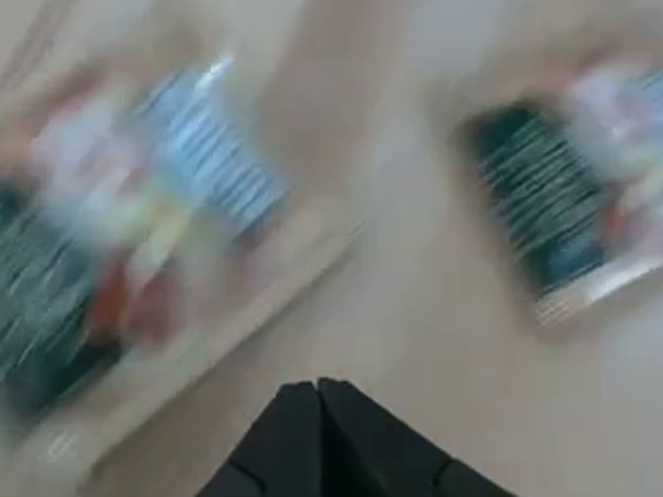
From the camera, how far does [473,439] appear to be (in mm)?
144

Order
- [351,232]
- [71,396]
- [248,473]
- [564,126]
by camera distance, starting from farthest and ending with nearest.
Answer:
[564,126] > [351,232] > [71,396] > [248,473]

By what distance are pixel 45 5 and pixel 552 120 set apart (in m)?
0.120

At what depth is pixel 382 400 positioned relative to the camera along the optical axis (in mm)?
137

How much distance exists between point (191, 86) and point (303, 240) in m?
0.040

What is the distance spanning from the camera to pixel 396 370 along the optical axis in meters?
0.140

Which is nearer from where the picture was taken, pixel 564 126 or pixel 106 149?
pixel 106 149

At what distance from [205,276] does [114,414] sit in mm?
31

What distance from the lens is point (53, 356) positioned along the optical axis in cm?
11.1

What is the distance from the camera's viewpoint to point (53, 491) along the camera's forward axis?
106mm

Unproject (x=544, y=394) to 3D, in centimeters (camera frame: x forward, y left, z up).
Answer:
(15.3, -4.7, -3.3)

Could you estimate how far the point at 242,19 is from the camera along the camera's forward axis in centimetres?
14.5

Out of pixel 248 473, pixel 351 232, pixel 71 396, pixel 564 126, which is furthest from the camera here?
pixel 564 126

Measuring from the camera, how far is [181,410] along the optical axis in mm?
118

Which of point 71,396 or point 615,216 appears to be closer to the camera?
point 71,396

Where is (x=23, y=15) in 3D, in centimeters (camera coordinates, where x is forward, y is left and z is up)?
(12.7, 6.2, 4.7)

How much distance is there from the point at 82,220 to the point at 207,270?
26mm

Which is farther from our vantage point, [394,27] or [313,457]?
[394,27]

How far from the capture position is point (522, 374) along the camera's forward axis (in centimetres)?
15.2

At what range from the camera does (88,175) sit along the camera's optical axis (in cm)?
12.4

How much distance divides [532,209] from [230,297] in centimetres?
7.6

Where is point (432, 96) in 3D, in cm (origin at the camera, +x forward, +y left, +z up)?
(16.0, -2.3, 3.5)
